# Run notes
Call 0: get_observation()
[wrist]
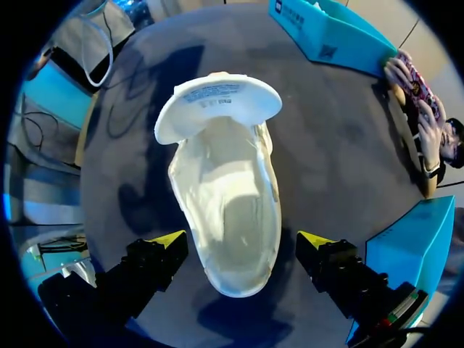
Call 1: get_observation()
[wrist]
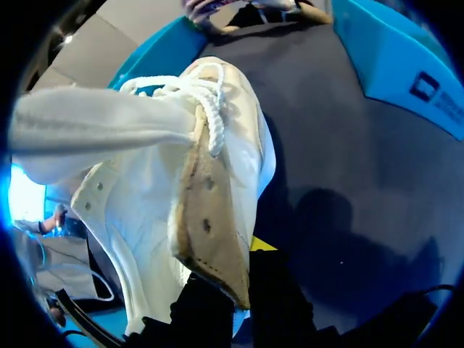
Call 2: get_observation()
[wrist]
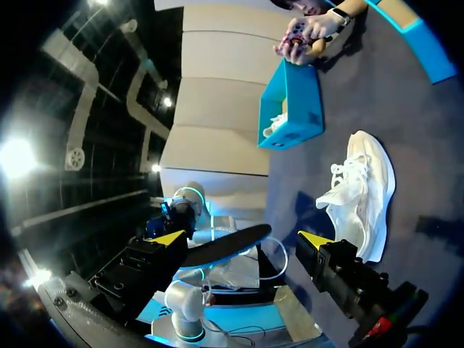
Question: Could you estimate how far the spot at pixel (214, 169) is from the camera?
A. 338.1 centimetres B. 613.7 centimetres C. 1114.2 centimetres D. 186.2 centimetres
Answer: D. 186.2 centimetres

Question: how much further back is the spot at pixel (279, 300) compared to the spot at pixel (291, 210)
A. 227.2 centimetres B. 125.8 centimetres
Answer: B. 125.8 centimetres

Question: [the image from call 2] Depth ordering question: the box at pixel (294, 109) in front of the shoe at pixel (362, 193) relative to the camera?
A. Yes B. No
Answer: B. No

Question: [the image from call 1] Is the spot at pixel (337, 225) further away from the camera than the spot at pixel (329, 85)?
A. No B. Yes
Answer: A. No

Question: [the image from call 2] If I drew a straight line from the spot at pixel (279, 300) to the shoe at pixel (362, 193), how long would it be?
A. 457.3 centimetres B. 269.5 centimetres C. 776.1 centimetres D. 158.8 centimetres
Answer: B. 269.5 centimetres

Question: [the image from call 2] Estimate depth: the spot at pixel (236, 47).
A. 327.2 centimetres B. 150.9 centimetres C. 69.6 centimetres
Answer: B. 150.9 centimetres

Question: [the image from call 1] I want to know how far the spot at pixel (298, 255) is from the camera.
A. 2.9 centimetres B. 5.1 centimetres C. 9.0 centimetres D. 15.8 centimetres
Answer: D. 15.8 centimetres

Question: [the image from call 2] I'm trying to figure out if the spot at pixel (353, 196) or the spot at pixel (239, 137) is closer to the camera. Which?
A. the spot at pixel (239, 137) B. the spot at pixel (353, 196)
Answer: B. the spot at pixel (353, 196)

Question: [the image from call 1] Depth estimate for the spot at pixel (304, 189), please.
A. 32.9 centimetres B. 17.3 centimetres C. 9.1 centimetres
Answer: B. 17.3 centimetres

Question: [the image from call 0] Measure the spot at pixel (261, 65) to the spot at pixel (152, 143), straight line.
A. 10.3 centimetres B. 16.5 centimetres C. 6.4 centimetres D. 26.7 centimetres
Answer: D. 26.7 centimetres

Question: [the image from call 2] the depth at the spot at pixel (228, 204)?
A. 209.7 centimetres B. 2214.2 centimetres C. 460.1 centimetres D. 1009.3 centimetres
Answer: A. 209.7 centimetres

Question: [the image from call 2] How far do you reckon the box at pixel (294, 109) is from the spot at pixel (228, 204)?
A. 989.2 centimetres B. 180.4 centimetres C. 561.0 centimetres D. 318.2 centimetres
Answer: B. 180.4 centimetres

